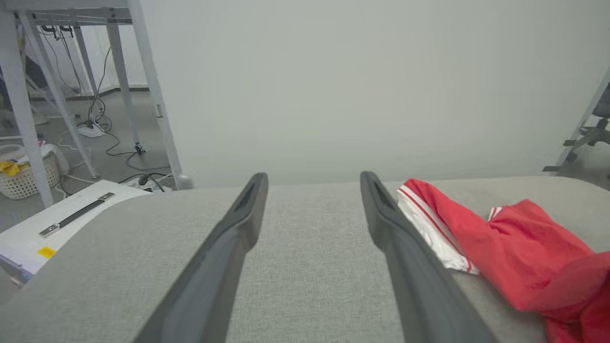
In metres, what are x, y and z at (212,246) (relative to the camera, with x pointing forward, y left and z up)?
(0.072, 0.029, -0.026)

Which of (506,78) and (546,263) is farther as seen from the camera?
(506,78)

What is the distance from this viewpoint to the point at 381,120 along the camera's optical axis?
1.898 feet

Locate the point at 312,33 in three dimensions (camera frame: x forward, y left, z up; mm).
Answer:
(483, -17, 275)

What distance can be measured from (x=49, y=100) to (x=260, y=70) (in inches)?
77.86

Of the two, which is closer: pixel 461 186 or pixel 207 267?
pixel 207 267

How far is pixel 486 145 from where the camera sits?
62.2 centimetres

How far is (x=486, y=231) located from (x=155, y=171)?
119.6 centimetres

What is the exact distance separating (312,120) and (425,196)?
0.322 m

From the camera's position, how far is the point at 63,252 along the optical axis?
289 mm

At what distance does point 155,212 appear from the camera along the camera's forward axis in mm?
355

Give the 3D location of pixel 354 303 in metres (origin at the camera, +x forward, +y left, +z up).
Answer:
(0.232, -0.050, -0.140)

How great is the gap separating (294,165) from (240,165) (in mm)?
144

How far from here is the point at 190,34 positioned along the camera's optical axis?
0.477 meters

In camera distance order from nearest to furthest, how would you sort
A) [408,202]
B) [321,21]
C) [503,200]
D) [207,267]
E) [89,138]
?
[207,267] → [408,202] → [503,200] → [321,21] → [89,138]

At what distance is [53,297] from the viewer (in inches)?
9.12

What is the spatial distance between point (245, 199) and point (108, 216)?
39.2 centimetres

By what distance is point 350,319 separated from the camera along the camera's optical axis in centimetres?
21.8

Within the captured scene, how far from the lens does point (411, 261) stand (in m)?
0.067

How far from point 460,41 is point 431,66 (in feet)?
0.247

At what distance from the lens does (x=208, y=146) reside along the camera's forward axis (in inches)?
23.65

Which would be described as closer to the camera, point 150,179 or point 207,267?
point 207,267

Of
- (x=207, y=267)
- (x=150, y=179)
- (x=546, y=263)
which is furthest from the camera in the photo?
(x=150, y=179)
